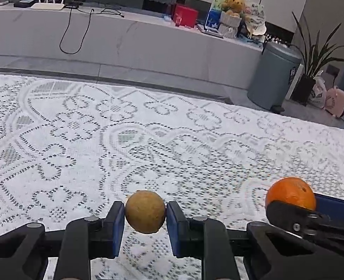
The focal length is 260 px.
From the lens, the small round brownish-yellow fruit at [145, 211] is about 5.7 in away.
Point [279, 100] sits 63.4 in from the camera.
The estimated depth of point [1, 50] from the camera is 52.1 in.
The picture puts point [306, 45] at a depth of 71.9 in.
